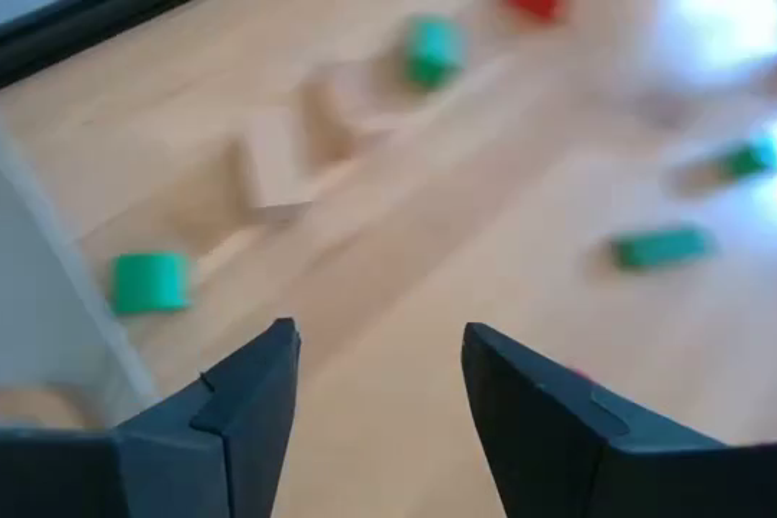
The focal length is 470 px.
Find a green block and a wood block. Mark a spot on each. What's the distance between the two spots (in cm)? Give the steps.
Green block: at (148, 282), depth ≈ 24.6 cm
Wood block: at (25, 407), depth ≈ 21.4 cm
Difference across the image ≈ 7.3 cm
Depth difference = 24.6 - 21.4 = 3.2 cm
Total distance = sqrt(difference across the image^2 + depth difference^2) = sqrt(7.3^2 + 3.2^2) = 8.0 cm
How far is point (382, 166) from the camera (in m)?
0.32
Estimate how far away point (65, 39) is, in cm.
27.7
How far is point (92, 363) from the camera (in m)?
0.24
